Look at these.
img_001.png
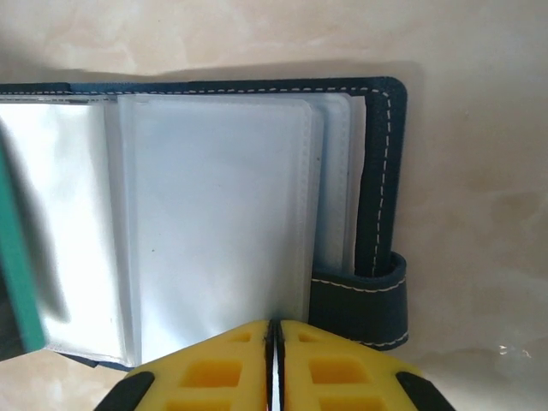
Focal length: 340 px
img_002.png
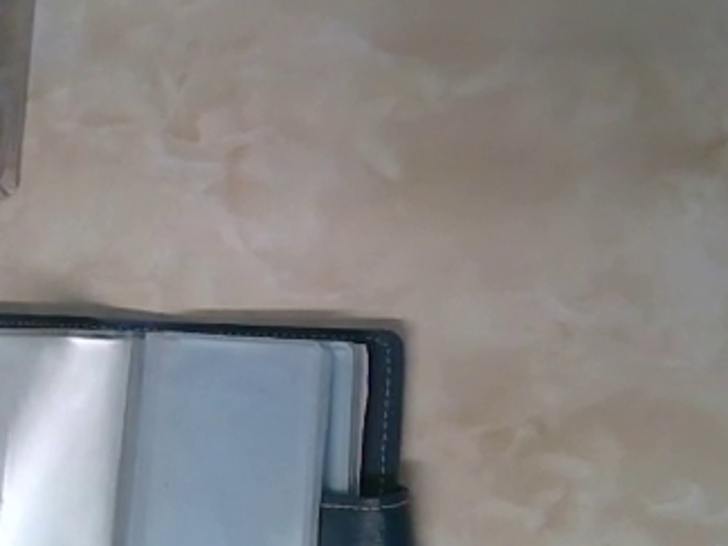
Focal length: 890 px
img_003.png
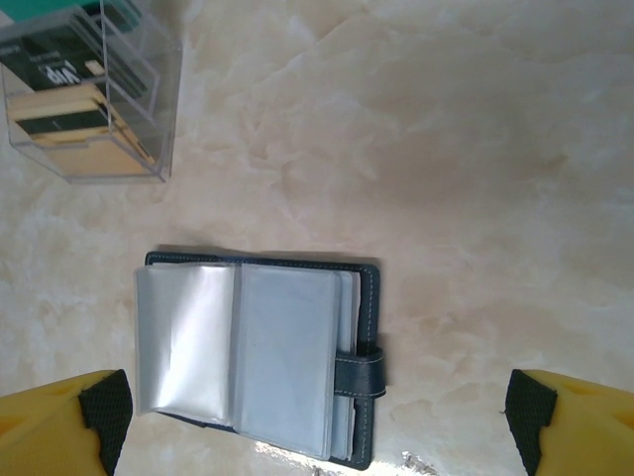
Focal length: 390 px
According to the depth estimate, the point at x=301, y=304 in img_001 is 3.4 inches from the camera.
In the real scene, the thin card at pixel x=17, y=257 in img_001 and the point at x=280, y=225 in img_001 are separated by 3.8 inches, point to point.
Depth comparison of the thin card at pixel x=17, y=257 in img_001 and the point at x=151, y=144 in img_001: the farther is the thin card at pixel x=17, y=257 in img_001.
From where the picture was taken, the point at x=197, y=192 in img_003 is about 10.0 inches away.
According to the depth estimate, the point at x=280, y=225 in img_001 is 3.3 inches from the camera.
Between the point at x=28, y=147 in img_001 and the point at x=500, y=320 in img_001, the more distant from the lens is the point at x=28, y=147 in img_001.
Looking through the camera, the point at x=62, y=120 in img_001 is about 4.1 inches away.
